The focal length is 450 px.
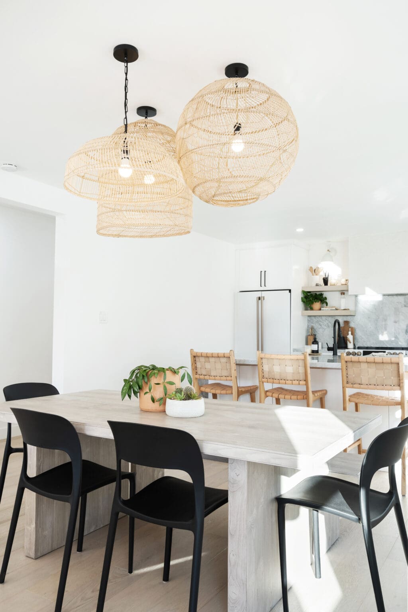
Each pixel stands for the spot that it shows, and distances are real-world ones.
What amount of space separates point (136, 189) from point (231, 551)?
1.66m

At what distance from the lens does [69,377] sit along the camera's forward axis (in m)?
3.94

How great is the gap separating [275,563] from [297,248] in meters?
4.77

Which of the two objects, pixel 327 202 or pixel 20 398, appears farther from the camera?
pixel 327 202

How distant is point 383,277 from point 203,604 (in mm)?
4647

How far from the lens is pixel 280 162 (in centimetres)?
188

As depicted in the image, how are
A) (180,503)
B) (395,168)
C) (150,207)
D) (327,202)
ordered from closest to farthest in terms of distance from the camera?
(180,503) → (150,207) → (395,168) → (327,202)

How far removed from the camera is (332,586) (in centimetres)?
198

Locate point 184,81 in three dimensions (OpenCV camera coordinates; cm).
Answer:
(-10, -116, 234)

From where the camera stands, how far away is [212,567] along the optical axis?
2.14m

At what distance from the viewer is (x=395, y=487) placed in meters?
1.77

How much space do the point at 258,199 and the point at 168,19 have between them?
2.71ft

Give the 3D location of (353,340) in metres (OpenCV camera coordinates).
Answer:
(1.98, 0.45, 6.00)

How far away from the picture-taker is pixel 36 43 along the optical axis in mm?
2033

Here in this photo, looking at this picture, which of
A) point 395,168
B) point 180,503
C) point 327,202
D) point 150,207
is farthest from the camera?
point 327,202

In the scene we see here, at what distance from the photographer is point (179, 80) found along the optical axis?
233 centimetres

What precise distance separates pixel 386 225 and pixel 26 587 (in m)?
4.89

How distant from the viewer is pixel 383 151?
10.4 ft

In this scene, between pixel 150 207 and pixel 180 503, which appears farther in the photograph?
pixel 150 207

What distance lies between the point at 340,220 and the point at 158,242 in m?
2.07

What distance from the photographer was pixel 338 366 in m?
3.73

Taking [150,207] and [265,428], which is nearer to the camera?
[265,428]

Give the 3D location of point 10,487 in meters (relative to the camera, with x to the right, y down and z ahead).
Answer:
(-1.36, 1.27, 3.16)
